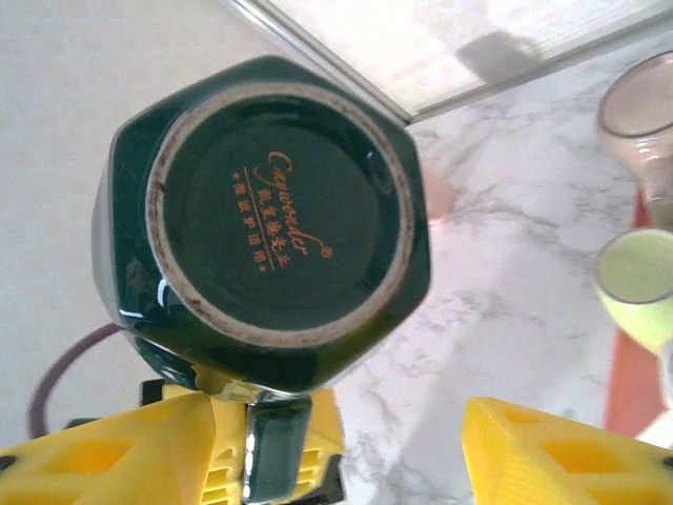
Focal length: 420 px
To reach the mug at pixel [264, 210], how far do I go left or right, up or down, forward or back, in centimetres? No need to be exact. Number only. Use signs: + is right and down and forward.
(-1, -5, 0)

